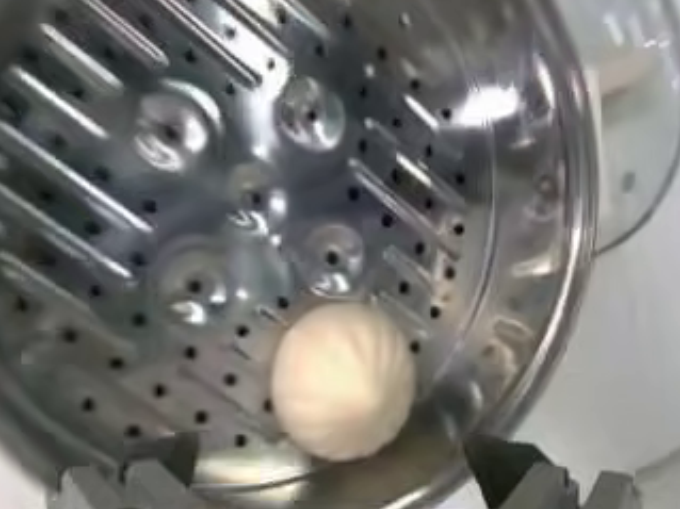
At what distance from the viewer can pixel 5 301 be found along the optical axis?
11.80 inches

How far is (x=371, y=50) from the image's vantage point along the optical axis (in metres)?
0.374

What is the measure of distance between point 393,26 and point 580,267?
15.9 centimetres

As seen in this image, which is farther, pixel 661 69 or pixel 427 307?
pixel 661 69

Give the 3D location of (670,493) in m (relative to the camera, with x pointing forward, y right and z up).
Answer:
(0.635, 0.297, -0.215)

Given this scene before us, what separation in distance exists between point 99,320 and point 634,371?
1.696 feet

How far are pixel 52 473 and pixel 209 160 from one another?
159 millimetres

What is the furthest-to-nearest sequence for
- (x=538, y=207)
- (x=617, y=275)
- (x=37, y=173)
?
(x=617, y=275) → (x=538, y=207) → (x=37, y=173)

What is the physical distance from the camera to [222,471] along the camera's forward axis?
0.336 metres

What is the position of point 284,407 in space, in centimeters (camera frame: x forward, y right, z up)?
(33.3, -2.7, -7.4)

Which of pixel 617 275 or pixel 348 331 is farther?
pixel 617 275

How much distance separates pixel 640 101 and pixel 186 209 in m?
0.472

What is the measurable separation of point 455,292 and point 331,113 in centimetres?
12.0

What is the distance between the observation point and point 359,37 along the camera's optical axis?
1.219 ft

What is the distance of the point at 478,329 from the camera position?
378mm

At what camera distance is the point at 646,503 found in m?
0.621

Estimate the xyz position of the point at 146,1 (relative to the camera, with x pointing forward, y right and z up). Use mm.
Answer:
(322, -90, 117)

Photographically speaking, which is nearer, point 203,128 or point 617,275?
point 203,128

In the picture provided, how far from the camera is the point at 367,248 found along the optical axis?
37.2cm

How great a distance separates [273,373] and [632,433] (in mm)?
454

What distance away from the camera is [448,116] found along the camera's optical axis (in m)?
0.390

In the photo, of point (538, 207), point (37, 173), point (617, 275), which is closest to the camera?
point (37, 173)

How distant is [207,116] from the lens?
33.6 centimetres
